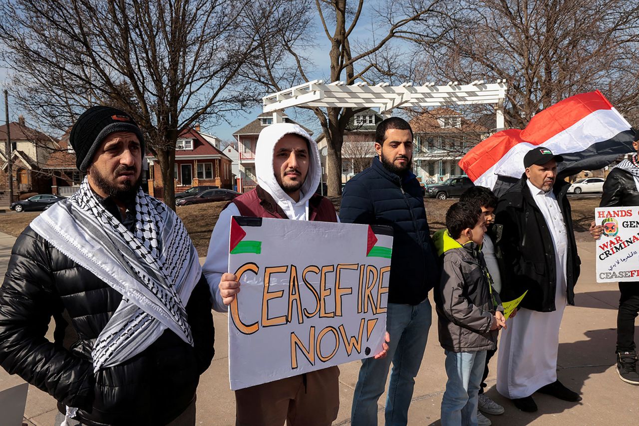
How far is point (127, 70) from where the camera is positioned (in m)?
9.64

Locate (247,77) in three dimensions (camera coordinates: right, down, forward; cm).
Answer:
(-205, -387, 1284)

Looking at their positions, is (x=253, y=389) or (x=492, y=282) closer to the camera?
(x=253, y=389)

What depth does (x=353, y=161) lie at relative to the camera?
3506 cm

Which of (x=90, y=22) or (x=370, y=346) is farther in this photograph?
(x=90, y=22)

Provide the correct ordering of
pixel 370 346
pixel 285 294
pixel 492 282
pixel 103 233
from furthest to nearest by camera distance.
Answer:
pixel 492 282, pixel 370 346, pixel 285 294, pixel 103 233

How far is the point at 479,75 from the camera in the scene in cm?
1077

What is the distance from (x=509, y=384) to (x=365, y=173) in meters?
2.10

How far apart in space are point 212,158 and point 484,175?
42272mm

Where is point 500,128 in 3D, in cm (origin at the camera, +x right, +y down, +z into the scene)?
(316, -147, 787)

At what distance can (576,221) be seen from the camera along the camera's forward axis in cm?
1312

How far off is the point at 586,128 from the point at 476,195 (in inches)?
68.1

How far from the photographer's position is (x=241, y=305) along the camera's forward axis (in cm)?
191

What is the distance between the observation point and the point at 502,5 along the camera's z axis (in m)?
10.5

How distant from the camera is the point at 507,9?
34.2 feet

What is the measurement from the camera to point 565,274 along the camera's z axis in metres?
3.50

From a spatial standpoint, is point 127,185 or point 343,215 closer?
point 127,185

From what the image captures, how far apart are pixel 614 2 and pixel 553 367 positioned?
1018cm

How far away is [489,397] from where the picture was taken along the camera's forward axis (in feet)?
11.8

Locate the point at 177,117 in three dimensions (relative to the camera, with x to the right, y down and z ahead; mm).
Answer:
(-3316, -2232, 10539)

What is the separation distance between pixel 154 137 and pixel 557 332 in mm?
9310

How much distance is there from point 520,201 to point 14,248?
3.19 m

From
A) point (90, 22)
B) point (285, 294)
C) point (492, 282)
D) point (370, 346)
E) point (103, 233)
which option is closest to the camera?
point (103, 233)
